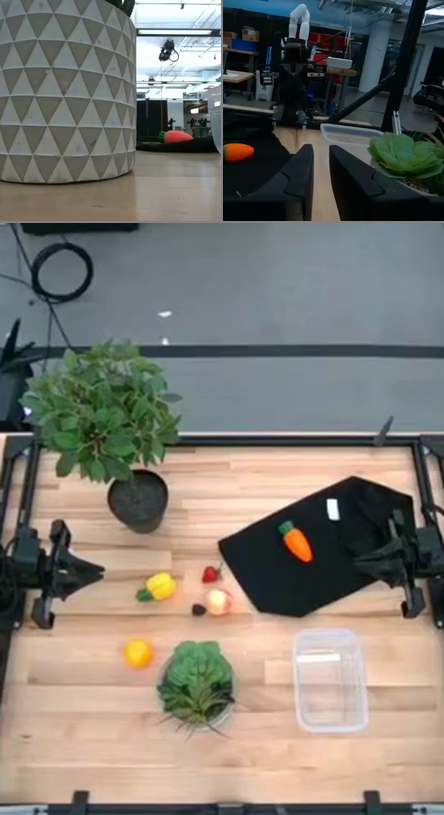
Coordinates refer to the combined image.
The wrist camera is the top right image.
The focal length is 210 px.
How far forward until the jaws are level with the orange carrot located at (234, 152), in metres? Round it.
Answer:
~0.33 metres
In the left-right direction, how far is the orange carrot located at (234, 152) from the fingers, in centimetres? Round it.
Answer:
left 16 centimetres
